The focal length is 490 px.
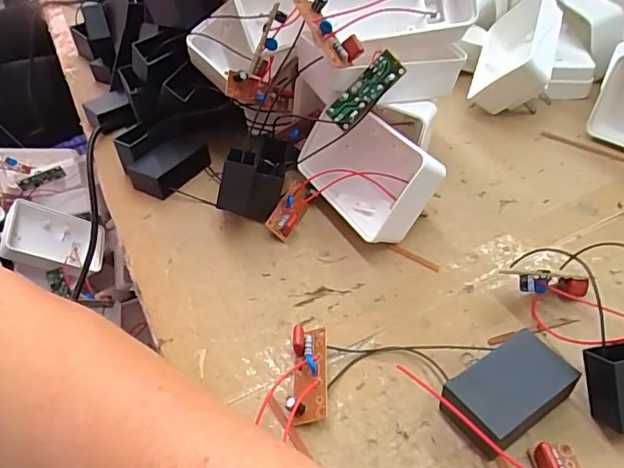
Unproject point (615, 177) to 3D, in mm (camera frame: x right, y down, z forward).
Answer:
(194, -36, 317)

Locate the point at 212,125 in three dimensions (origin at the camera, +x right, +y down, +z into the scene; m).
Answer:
(-0.074, -0.080, 0.364)

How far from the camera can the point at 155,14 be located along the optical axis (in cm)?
33.7

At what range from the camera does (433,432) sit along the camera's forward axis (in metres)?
0.203

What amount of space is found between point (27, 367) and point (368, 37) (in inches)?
8.84

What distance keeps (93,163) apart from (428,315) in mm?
268

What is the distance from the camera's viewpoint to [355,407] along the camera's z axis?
212mm

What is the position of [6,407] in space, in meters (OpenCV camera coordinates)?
(-0.101, 0.057, 0.162)

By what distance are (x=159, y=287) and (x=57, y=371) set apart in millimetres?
106

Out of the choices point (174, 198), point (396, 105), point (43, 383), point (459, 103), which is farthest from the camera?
point (459, 103)

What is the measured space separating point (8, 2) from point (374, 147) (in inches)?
59.30

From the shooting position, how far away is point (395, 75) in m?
0.255

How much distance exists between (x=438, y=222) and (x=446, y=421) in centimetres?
12.6

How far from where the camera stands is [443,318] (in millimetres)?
244

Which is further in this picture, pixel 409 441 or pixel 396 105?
pixel 396 105

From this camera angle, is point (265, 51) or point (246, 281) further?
point (265, 51)

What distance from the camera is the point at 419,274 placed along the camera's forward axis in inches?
10.46

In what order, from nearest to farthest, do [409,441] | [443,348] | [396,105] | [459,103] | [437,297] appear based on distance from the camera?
[409,441], [443,348], [437,297], [396,105], [459,103]

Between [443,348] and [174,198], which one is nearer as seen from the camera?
[443,348]

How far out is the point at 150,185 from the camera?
0.322 metres

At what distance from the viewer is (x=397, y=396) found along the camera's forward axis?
0.706 feet

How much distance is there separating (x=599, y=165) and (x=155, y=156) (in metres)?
0.295

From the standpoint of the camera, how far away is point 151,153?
327 millimetres
